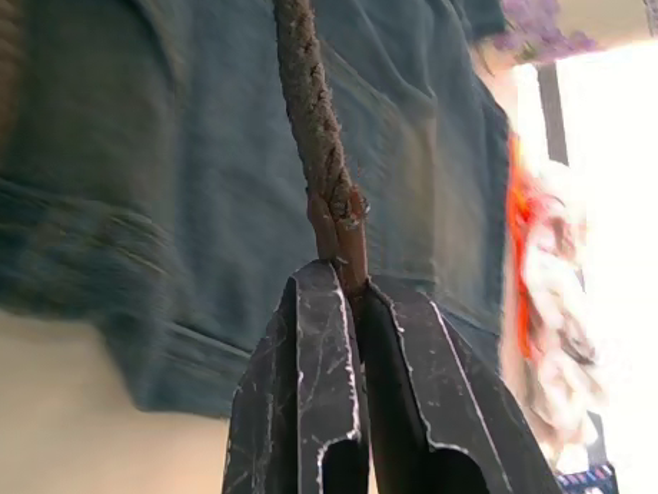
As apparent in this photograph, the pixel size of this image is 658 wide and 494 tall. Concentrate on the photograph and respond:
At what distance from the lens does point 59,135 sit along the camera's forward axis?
4.94 inches

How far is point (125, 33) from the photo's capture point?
0.141m

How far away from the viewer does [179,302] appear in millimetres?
165

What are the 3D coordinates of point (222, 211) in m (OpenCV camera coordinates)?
(-0.036, -0.012, 0.188)

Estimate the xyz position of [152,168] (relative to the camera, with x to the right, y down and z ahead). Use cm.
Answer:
(-4.7, -2.1, 14.9)

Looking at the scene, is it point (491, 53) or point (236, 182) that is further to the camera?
point (491, 53)

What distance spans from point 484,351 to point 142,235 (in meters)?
0.312

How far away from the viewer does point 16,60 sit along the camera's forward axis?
112 mm

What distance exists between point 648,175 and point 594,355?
1.024 feet

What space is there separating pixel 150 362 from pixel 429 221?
20.7 centimetres

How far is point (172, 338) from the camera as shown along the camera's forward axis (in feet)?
0.527

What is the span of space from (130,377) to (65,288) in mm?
34

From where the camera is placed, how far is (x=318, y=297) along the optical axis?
3.16 inches

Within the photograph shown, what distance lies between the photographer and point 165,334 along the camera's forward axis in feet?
0.520

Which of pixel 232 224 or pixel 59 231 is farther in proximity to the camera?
pixel 232 224

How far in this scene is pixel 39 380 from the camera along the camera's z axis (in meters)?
0.128

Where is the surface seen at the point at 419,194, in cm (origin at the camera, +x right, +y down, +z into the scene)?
(5.1, -3.0, 31.7)

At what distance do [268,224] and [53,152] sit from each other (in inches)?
3.68

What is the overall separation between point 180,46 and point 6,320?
0.098 meters

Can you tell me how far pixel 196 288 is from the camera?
6.78 inches

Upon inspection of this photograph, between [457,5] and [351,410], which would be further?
[457,5]

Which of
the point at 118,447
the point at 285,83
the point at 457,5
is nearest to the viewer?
the point at 285,83

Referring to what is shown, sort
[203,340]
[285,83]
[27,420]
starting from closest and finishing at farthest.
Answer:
[285,83], [27,420], [203,340]
